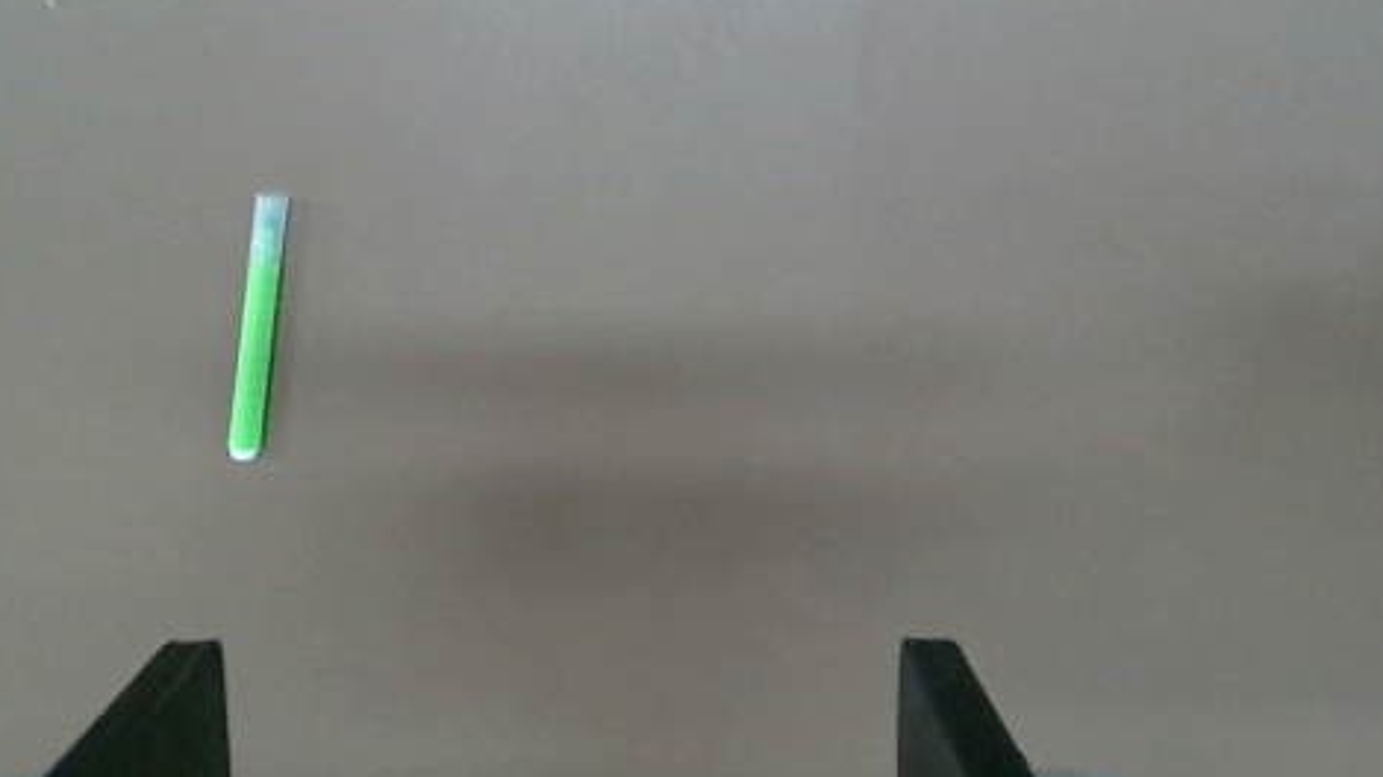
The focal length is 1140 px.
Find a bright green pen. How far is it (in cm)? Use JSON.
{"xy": [269, 207], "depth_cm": 55.3}
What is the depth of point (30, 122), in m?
0.55
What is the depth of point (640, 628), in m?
0.58
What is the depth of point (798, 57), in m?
0.54
